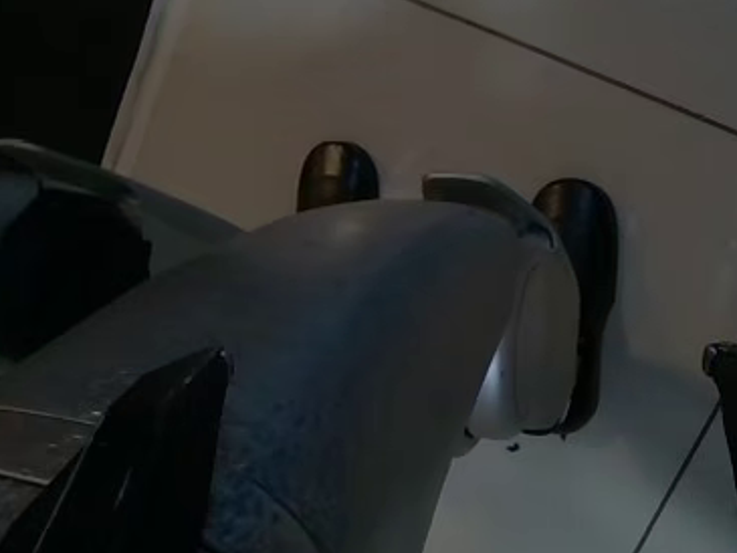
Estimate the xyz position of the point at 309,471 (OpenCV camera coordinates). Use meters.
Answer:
(-0.009, 0.032, 0.136)

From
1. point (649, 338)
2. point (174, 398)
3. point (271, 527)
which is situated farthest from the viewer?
point (649, 338)

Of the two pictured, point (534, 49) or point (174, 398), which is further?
point (534, 49)

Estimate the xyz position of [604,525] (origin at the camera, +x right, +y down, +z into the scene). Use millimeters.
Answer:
(182, 191, 633)

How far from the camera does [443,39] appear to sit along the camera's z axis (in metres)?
0.624

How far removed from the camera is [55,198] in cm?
35.4

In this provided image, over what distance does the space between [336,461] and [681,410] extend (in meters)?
0.516

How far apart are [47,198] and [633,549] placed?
1.627 ft

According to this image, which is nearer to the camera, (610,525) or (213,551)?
(213,551)

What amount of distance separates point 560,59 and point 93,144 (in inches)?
17.07

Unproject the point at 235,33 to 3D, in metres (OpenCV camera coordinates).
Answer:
(-0.114, -0.208, 0.693)

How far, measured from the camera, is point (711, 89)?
1.827 feet

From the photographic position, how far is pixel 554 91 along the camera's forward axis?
59.7 centimetres

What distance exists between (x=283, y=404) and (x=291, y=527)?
2.3cm

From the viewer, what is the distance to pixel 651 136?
0.576m

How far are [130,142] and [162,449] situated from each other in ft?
2.304

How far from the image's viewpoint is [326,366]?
15.7 centimetres

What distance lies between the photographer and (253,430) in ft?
0.438

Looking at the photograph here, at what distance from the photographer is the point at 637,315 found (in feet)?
1.961

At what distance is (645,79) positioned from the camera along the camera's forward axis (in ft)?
1.880

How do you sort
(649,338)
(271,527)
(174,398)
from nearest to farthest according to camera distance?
(174,398) → (271,527) → (649,338)

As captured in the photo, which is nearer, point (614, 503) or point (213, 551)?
point (213, 551)

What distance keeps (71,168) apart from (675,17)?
0.419 m
